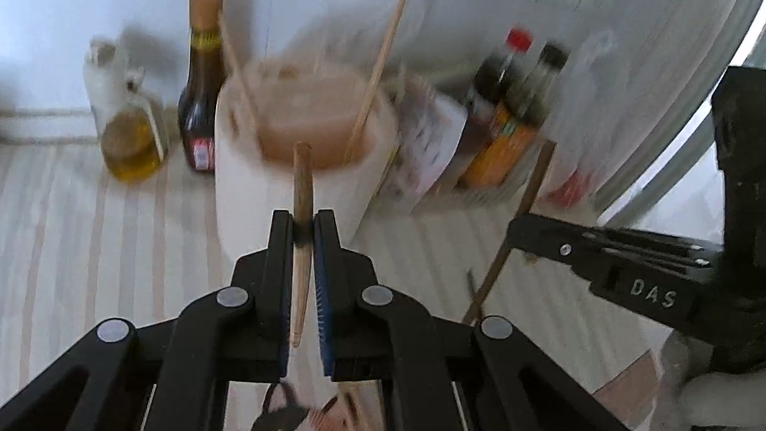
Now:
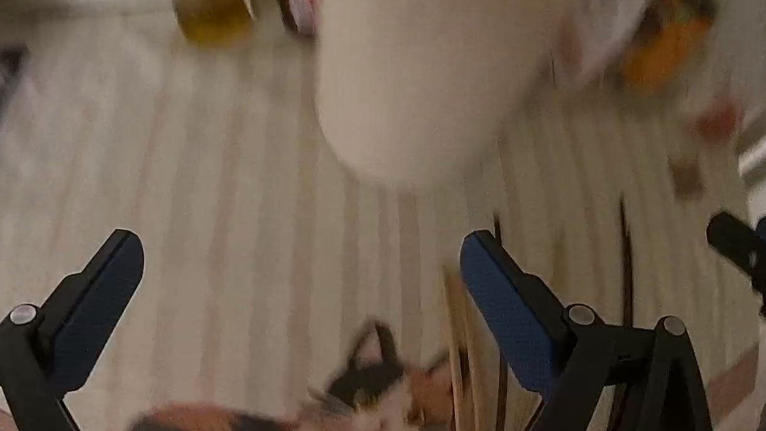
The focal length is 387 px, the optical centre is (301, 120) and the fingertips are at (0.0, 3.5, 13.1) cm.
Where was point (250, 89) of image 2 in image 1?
[166, 217]
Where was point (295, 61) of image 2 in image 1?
[199, 195]
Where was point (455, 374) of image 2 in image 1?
[346, 410]
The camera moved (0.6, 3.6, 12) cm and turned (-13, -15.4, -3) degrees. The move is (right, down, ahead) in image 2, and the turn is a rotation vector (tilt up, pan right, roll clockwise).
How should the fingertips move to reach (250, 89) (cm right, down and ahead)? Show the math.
Same point in image 1: (166, 217)
Lens distortion: too large to triangulate
Estimated depth: about 35.7 cm
Right of the camera = (x - centre x) * depth / focal length = (250 - 301) * 35.7 / 387 = -4.7 cm
Down from the camera = (y - centre y) * depth / focal length = (89 - 120) * 35.7 / 387 = -2.9 cm
Offset = (right, down, depth) - fingertips = (-4.7, -2.9, 35.7) - (0.0, 3.5, 13.1) = (-4.7, -6.4, 22.6) cm
Would the fingertips close on that exact spot? no
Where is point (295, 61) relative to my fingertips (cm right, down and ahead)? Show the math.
Same point in image 1: (199, 195)
Lens distortion: too large to triangulate
Estimated depth: about 37.2 cm
Right of the camera = (x - centre x) * depth / focal length = (295 - 301) * 37.2 / 387 = -0.6 cm
Down from the camera = (y - centre y) * depth / focal length = (61 - 120) * 37.2 / 387 = -5.7 cm
Offset = (right, down, depth) - fingertips = (-0.6, -5.7, 37.2) - (0.0, 3.5, 13.1) = (-0.6, -9.2, 24.1) cm
Would the fingertips close on that exact spot? no
